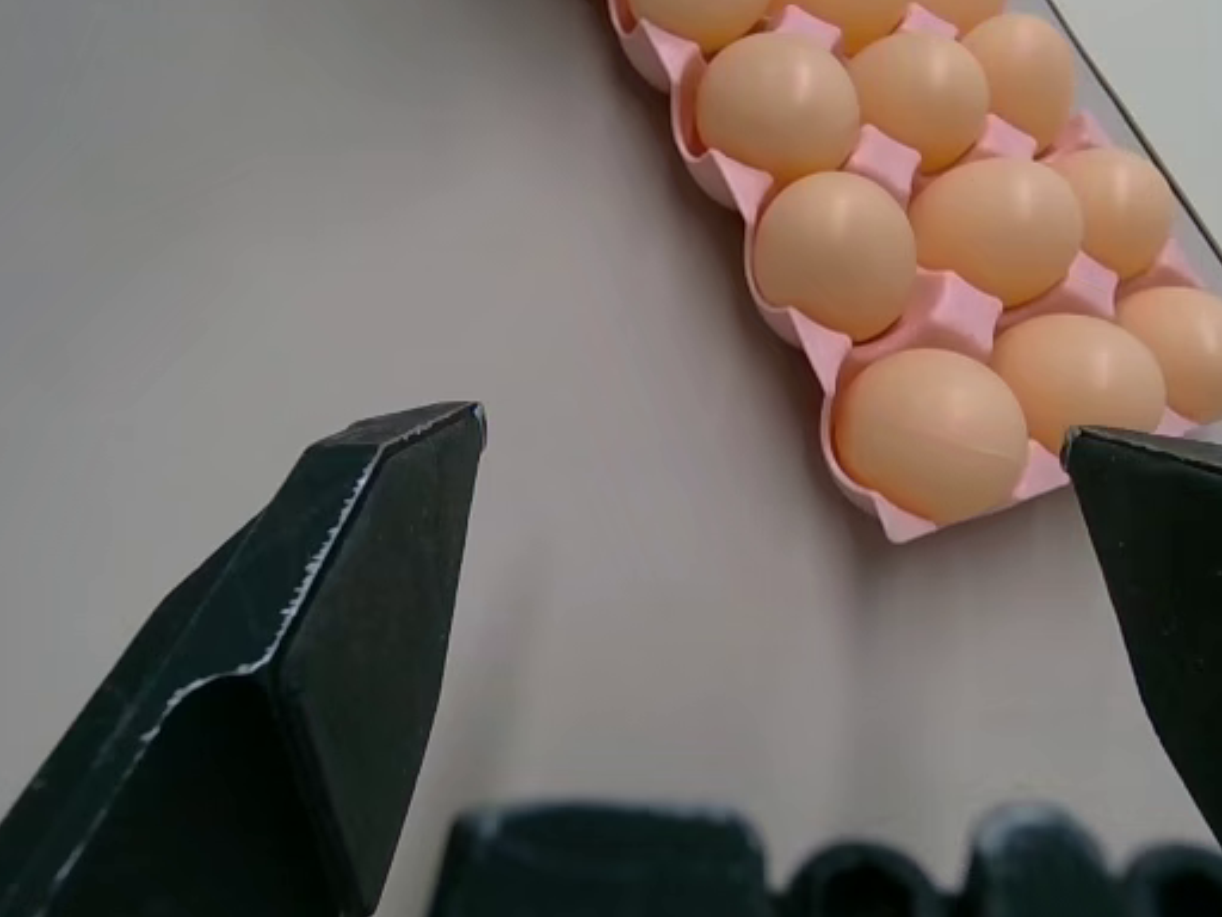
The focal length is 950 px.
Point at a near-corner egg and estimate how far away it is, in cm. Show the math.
Location: (834, 249)
Edges: (762, 217), (913, 282)
Size in pixels = sqrt((913 - 762)^2 + (282 - 217)^2) = 164 px
Real size: about 3.9 cm
Depth = focal length * real size / size in pixels = 950 * 3.9 / 164 = 22.6 cm
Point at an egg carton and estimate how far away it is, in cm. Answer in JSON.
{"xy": [951, 316], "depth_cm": 22.4}
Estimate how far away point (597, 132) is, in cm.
26.3
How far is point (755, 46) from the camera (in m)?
0.24
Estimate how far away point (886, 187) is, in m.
0.24
